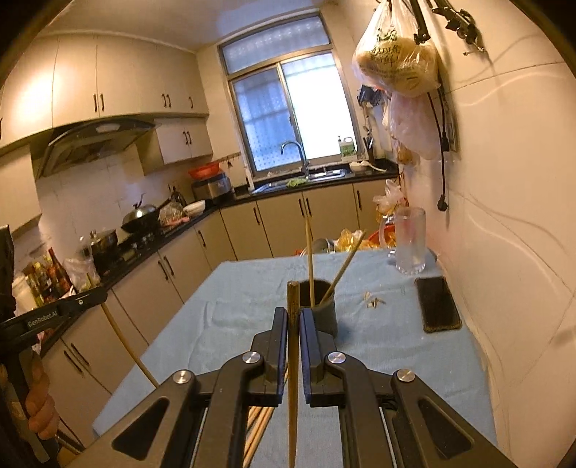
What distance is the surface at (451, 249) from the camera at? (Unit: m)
approximately 0.613 m

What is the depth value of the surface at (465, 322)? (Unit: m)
approximately 0.300 m

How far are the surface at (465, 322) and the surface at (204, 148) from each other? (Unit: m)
approximately 2.394 m

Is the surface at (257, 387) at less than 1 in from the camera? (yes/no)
no

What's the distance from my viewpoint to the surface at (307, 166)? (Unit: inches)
approximately 76.2 in

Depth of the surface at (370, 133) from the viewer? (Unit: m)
approximately 1.615 m

